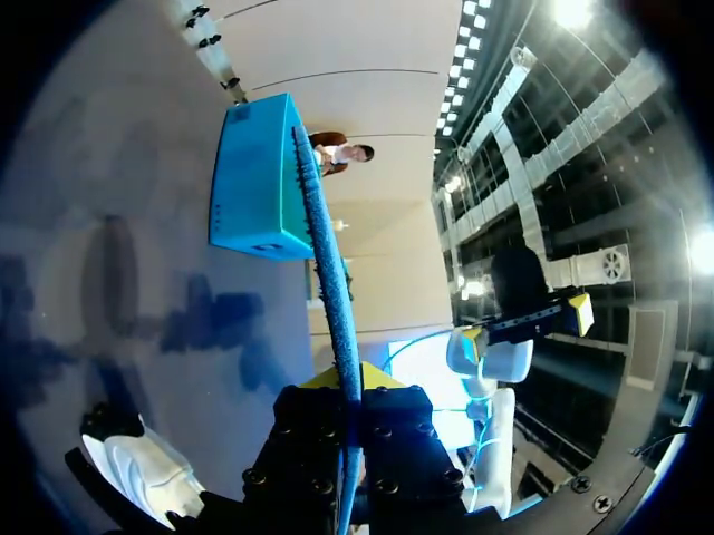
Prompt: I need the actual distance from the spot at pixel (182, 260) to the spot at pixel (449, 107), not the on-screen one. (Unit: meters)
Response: 5.966m

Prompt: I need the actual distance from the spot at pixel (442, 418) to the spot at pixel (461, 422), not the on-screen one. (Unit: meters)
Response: 0.174m

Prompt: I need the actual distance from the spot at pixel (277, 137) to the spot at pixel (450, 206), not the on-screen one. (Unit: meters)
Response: 6.918m

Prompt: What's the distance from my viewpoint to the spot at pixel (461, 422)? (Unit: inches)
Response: 58.0in

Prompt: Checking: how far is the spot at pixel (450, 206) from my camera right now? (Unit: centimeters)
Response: 636.9cm

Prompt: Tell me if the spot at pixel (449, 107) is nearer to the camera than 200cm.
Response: no

